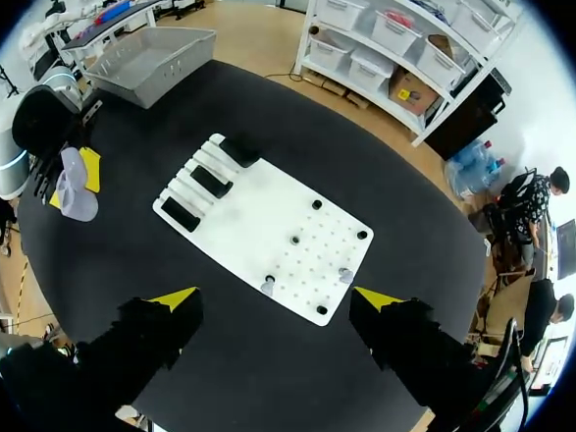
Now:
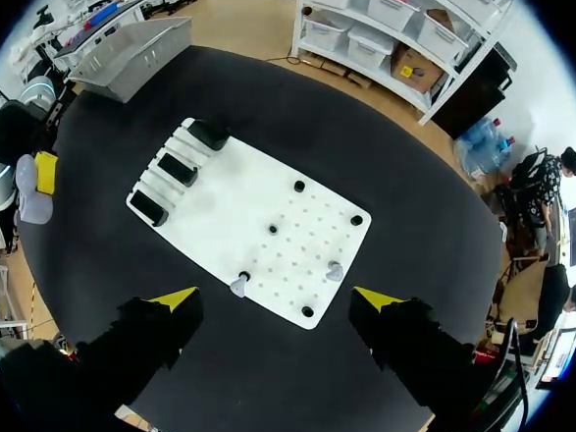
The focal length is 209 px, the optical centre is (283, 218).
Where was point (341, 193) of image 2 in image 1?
[350, 212]
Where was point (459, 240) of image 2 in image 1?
[446, 253]
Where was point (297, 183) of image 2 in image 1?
[315, 202]
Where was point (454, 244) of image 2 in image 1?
[442, 257]
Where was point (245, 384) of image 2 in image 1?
[263, 379]
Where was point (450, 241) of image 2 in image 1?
[439, 254]
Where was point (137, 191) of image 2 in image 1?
[169, 198]
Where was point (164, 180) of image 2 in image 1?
[193, 189]
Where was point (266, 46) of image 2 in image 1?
[270, 61]
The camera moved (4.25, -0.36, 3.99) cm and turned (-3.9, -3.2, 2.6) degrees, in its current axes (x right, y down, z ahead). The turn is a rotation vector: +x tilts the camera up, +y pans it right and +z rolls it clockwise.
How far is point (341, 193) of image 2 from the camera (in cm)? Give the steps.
In image 1: (350, 212)
Lens distortion: small
With the camera's turn undone = (350, 212) rotated by (3.9, 3.2, -2.6) degrees = (363, 194)
Shift in x = 363 - 341 = 22 px
Pixels from centre = 363 - 283 = 80 px
Depth = (focal length * move right - pixels from centre * move ahead) / shift = (209 * 4.25 - 80 * 3.99) / 22 = (888.25 - 319.2) / 22 = 569.05 / 22 = 25.9 cm
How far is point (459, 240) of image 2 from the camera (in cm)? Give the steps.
In image 1: (446, 253)
Lens distortion: too large to triangulate
Depth ≈ 25.3 cm
